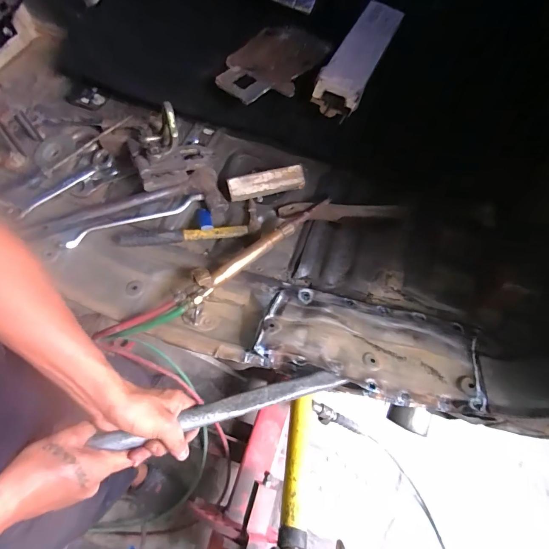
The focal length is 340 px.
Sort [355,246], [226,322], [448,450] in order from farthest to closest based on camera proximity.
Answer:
[448,450]
[355,246]
[226,322]

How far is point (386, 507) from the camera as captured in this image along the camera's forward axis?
3.719 ft

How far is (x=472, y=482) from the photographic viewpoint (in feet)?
3.99

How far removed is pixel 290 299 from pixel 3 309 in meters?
0.38

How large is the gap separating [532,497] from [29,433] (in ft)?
5.07

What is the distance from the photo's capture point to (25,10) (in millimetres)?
812

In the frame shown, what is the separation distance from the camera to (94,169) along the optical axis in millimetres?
664

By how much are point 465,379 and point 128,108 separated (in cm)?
86.7

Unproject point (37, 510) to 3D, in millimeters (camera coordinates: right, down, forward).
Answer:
(-233, 232, 335)

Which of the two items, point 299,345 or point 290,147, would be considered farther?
point 290,147

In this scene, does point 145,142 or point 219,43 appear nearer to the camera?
point 145,142

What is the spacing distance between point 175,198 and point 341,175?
0.34 metres

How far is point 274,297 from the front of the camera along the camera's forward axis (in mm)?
583

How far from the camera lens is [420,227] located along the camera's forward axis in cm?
73.7

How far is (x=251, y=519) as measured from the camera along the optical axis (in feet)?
2.68

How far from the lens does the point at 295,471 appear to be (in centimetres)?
74.4

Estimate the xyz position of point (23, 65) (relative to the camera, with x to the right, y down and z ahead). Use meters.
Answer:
(-0.594, -0.495, 0.808)

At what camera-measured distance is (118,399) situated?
0.37 m

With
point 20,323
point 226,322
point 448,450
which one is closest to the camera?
point 20,323

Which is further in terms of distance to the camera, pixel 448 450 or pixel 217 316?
pixel 448 450

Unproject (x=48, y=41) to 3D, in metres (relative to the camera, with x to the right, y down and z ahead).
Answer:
(-0.562, -0.578, 0.848)

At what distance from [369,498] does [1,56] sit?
1.63 meters

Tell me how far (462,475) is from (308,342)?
43.85 inches
